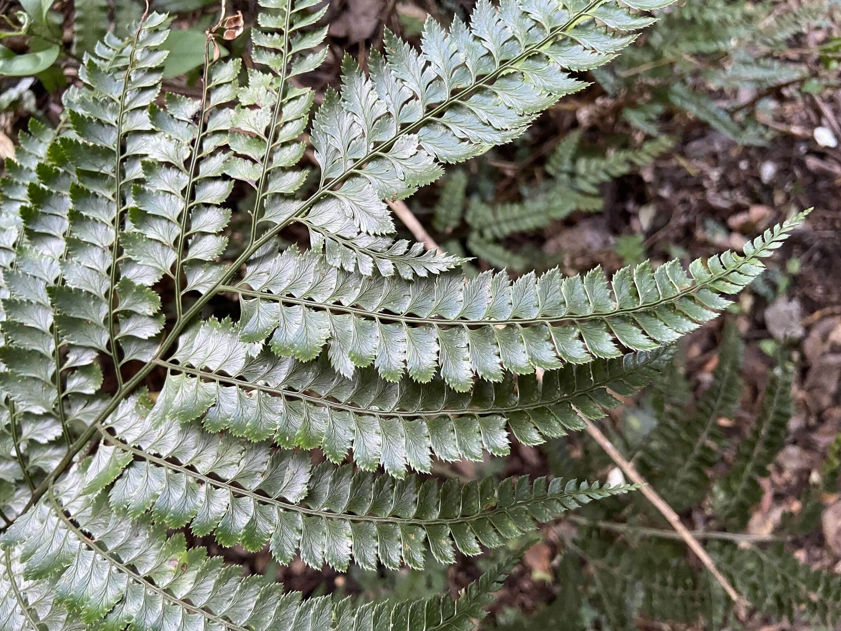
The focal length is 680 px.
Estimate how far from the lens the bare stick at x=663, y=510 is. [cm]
38.7 centimetres
